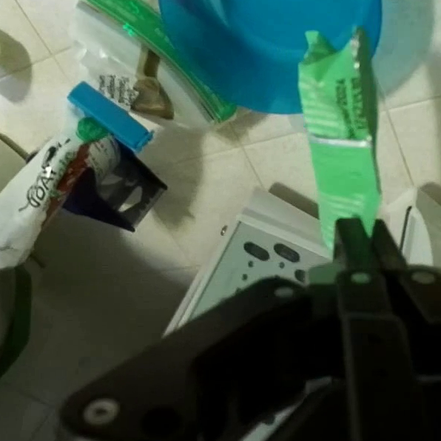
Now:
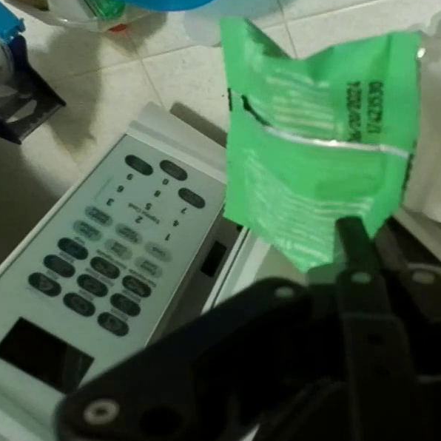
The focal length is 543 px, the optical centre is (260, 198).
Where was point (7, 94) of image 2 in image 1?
[112, 181]
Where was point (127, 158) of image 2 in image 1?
[246, 245]
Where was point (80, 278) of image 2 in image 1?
hidden
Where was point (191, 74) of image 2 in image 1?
[291, 157]
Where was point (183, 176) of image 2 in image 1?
[296, 258]
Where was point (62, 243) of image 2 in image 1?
hidden
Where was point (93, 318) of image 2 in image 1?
hidden
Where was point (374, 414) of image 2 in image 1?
on the gripper
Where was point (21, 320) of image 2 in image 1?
hidden
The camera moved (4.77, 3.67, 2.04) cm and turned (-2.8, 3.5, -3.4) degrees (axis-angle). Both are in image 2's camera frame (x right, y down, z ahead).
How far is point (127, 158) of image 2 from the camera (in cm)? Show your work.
In image 1: (246, 245)
Lens distortion: small
With the camera's turn undone = (246, 245) rotated by (2.8, -3.5, 3.4) degrees = (211, 217)
Parallax in x = 211 − 127 = 84 px
Pixels from centre = 211 − 260 = -49 px
Depth = (focal length × move right − pixels from centre × move ahead) / parallax = (543 × 4.77 − (-49) × 2.04) / 84 = (2590.11 − (-99.96)) / 84 = 2690.07 / 84 = 32.0 cm
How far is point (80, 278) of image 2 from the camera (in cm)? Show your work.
In image 1: hidden, so can't triangulate
Depth ≈ 26.6 cm
